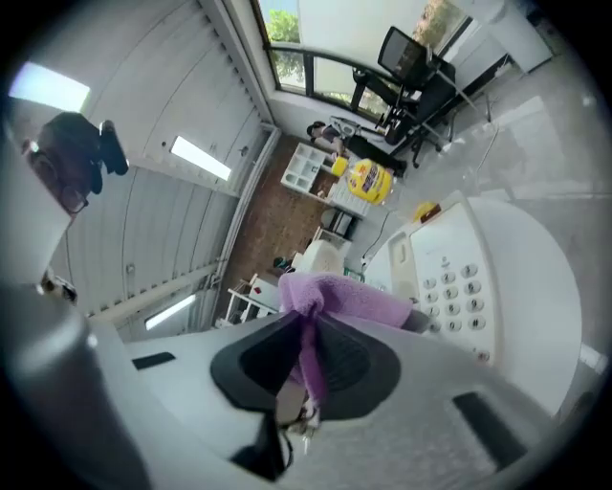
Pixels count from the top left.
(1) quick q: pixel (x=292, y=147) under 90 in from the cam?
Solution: no
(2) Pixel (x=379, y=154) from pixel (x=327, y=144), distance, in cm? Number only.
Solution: 175.8
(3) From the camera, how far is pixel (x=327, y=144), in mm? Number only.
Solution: 3014
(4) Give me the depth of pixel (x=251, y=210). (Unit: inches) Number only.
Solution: 135.9
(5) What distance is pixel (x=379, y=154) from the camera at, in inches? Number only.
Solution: 68.1
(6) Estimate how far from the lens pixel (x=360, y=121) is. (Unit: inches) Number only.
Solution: 80.8
